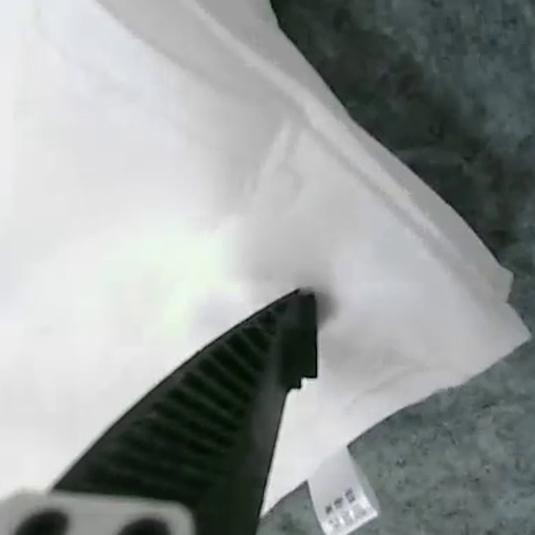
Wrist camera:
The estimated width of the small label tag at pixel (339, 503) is 0.6 inches.
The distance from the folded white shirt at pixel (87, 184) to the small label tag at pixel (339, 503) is 3.6 inches.
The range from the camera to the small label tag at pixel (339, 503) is 5.8 inches.
